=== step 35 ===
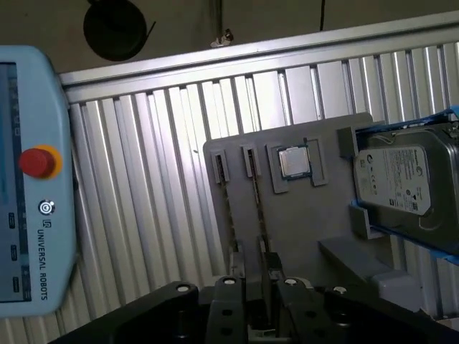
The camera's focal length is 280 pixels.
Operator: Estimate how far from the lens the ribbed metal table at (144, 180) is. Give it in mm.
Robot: 339 mm
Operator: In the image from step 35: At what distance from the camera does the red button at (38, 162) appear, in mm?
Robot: 282 mm
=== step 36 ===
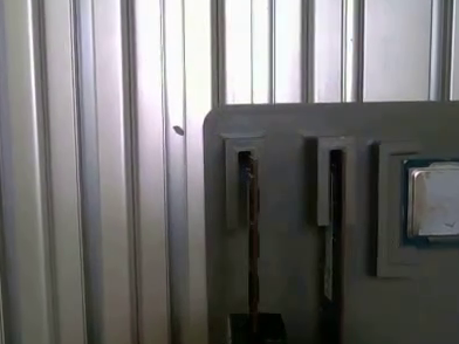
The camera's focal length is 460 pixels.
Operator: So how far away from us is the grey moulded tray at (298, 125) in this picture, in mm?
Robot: 202 mm
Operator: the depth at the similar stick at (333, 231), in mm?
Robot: 197 mm
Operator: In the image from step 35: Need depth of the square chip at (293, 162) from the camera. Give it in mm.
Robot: 326 mm
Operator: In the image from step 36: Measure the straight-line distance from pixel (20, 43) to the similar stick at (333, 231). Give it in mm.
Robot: 160 mm
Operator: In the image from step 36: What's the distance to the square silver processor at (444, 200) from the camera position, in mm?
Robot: 195 mm
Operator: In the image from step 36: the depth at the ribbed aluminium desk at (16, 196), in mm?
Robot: 208 mm
